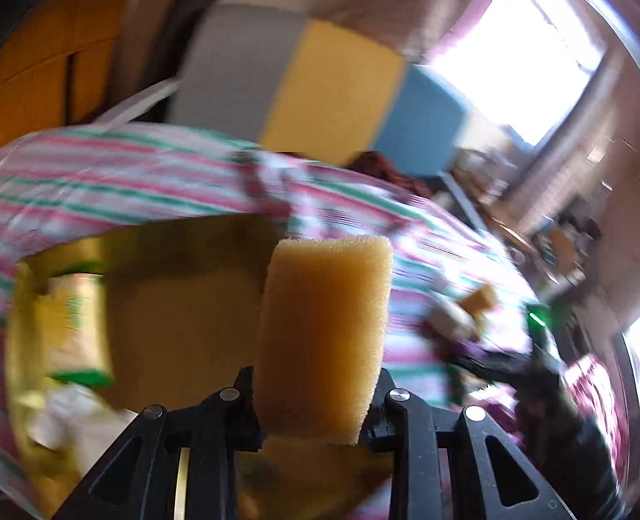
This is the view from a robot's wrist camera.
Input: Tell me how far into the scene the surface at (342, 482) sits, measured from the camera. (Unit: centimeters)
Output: 15.5 centimetres from the camera.
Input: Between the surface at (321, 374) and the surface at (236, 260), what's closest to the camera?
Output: The nearer one is the surface at (321, 374).
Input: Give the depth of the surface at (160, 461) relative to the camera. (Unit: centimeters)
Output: About 4.3 centimetres.
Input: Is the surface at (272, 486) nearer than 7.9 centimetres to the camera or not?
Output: Nope
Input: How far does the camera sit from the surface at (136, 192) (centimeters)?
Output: Its depth is about 26.4 centimetres.
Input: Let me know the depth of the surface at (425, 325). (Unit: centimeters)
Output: 32.5 centimetres from the camera.
